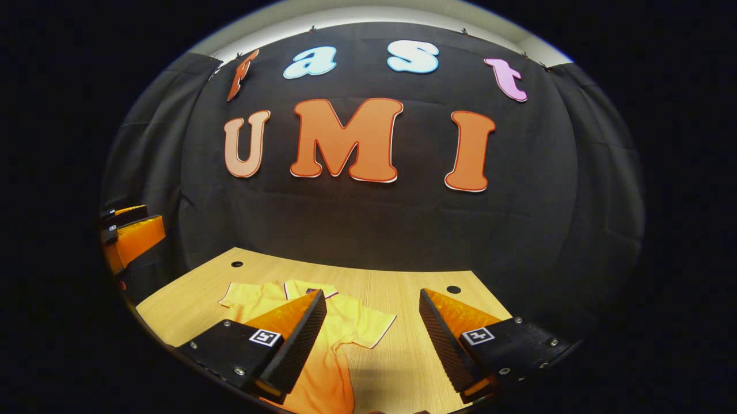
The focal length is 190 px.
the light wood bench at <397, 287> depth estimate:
53.6 centimeters
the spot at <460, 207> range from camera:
57.2 centimeters
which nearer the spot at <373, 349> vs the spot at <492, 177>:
the spot at <373, 349>
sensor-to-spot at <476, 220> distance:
57.9 centimeters
